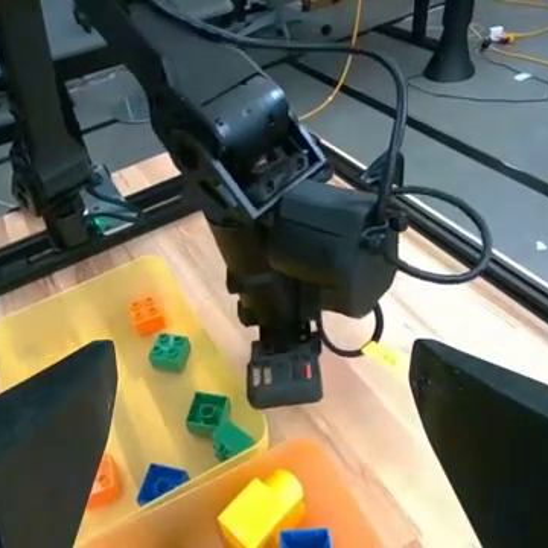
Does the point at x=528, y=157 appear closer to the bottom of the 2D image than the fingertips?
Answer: No.
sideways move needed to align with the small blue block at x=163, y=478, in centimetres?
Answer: 6.0 centimetres left, roughly.
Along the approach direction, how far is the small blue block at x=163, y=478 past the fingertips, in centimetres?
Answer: Looks like 22.1 centimetres.
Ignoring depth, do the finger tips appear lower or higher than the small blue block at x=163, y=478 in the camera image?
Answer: The finger tips are higher in the camera image.
